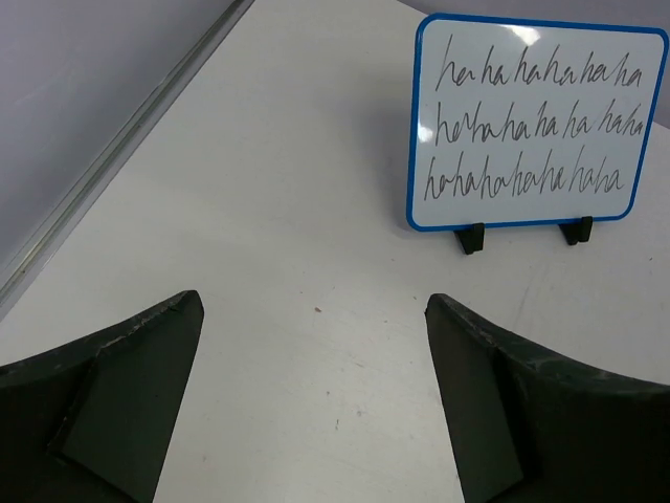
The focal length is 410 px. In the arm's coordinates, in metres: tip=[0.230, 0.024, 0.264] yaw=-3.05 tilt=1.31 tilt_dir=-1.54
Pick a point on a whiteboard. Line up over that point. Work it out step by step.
Whiteboard: pixel (534, 110)
Spot straight below the gripper: (264, 385)
Offset right in the picture: about 0.257 m
Offset up in the picture: about 0.271 m
Picture right, in the arm's axes = (cos(yaw), sin(yaw)) = (cos(-3.05), sin(-3.05)) = (-0.996, -0.091)
Picture up, in the arm's axes = (-sin(yaw), cos(yaw)) = (0.091, -0.996)
Move = offset right * picture right + offset up * picture up = 0.257 * (-0.996, -0.091) + 0.271 * (0.091, -0.996) = (-0.231, -0.293) m
Goal = tip + move = (0.230, 0.024) + (-0.231, -0.293) = (-0.001, -0.269) m
Distance to move = sqrt((-0.231)^2 + (-0.293)^2) = 0.373 m
Lined up before the move (within 0.02 m)? 0.373 >= 0.02, so no
